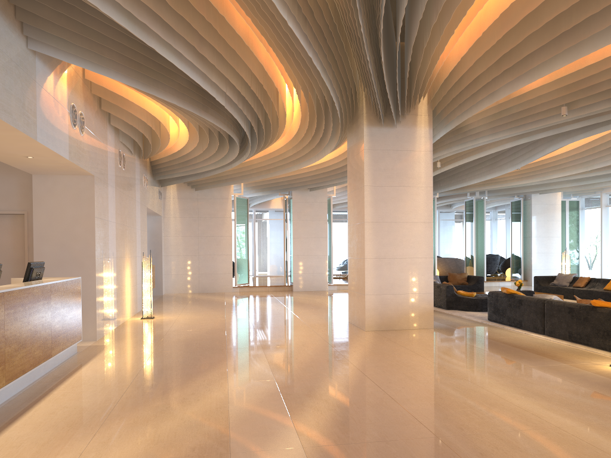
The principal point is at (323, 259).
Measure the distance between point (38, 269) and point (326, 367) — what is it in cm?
385

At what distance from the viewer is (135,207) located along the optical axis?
1219 centimetres

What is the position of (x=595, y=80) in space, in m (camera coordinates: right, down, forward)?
(3.89, -2.57, 7.58)

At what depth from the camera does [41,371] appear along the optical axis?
594 cm

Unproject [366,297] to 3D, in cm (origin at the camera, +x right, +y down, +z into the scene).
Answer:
(73, 65, 911)

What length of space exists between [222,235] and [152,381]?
1299 cm

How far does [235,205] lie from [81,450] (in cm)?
1515

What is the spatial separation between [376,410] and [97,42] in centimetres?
499

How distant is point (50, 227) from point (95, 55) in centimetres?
321

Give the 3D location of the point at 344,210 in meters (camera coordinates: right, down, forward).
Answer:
(1.04, -2.48, 26.64)

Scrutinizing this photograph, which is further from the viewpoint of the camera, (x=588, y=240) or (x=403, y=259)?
(x=588, y=240)

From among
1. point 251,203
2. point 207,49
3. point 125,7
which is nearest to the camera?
point 125,7

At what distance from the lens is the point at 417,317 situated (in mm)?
9291

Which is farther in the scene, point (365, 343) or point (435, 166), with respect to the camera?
point (435, 166)

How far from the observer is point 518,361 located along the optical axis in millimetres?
6510

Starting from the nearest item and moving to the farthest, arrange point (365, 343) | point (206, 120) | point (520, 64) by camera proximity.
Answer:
point (520, 64) → point (365, 343) → point (206, 120)

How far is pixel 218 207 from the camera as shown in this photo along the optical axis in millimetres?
18305

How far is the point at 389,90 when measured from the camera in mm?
7551

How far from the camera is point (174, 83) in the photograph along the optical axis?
736cm

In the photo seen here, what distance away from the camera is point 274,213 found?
2605 centimetres

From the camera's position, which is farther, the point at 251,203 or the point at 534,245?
the point at 251,203

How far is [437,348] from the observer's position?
24.4 feet

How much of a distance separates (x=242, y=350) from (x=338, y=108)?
385 cm
